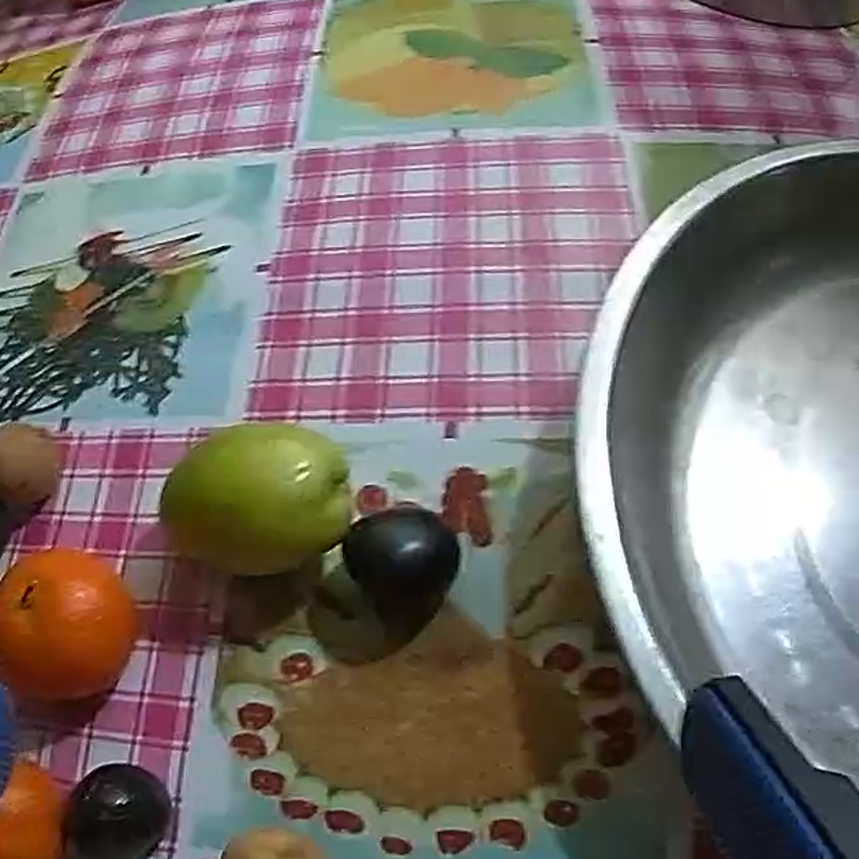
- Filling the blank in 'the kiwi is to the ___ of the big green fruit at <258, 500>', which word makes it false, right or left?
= right
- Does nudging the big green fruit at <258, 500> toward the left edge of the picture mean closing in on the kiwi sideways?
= yes
